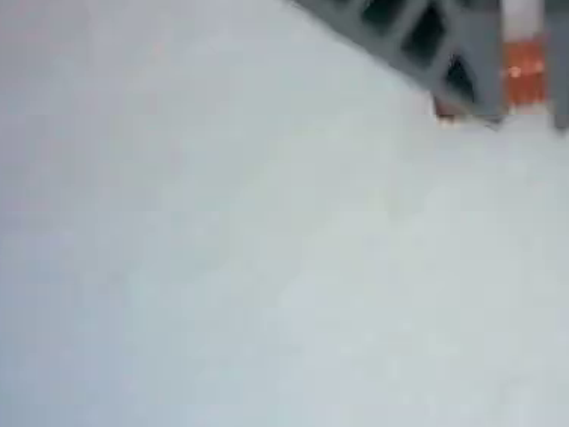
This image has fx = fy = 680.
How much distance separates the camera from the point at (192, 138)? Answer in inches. About 10.4 in from the camera.
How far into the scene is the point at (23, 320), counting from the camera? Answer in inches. 9.3 in or so.
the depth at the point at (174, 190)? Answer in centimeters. The camera is 25.4 cm from the point at (174, 190).
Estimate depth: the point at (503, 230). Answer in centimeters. The point at (503, 230) sits about 22.1 cm away.
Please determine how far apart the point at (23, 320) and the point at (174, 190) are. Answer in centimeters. roughly 6.9 cm
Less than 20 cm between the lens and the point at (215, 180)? no
